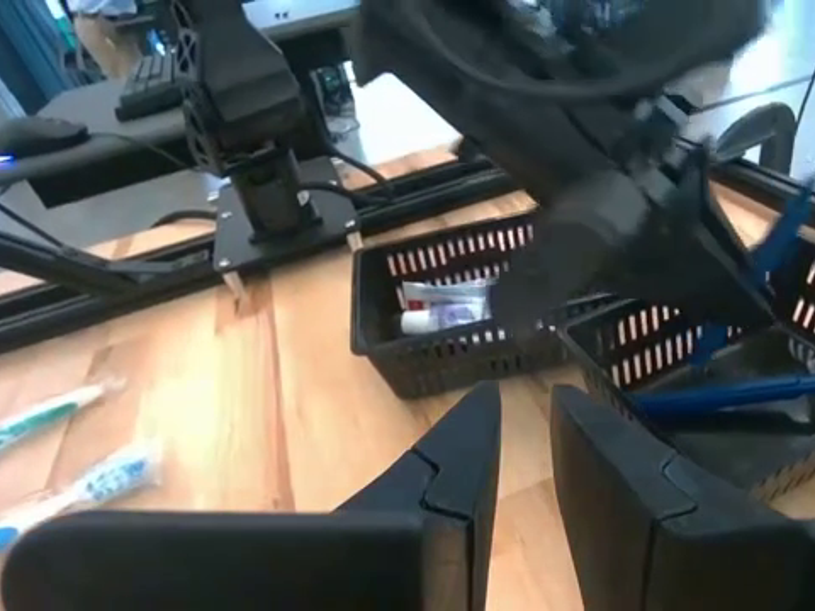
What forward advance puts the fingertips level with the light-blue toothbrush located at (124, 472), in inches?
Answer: 6.0 inches.
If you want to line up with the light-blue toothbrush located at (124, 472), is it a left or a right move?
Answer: Going by the photo, left.
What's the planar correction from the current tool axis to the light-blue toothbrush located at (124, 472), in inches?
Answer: The gripper should go 8.1 inches to the left and 5.2 inches down.
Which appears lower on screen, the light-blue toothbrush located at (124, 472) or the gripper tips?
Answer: In the shot, the light-blue toothbrush located at (124, 472) appears lower than the gripper tips.
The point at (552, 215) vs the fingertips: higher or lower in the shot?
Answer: The point at (552, 215) is higher in the shot.
